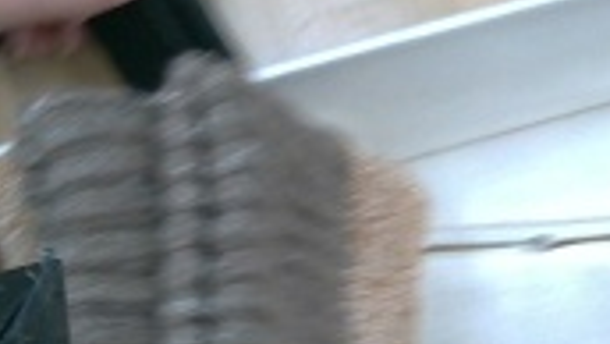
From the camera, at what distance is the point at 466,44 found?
9.01 inches

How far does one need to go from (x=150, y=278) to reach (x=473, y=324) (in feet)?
0.52

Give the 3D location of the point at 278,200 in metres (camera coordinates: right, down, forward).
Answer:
(-0.006, 0.007, 0.175)

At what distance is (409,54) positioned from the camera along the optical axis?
0.22m

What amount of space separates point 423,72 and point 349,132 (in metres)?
0.04

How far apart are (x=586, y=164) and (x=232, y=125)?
0.19 meters

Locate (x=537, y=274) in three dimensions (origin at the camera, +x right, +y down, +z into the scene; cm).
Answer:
(8.6, 3.9, 28.5)

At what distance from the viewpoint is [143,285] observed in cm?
15.0

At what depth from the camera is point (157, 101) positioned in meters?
0.17

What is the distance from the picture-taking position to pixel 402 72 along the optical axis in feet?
0.76

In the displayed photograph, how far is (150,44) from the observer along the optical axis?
243 mm

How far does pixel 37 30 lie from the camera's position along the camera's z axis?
0.27 metres

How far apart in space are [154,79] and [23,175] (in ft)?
0.34

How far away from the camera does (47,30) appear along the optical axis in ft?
0.87

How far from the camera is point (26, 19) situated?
8.87 inches

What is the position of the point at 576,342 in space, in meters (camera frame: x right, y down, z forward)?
(0.099, 0.062, 0.277)

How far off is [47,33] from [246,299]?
0.490ft

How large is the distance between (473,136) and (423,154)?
0.80 inches
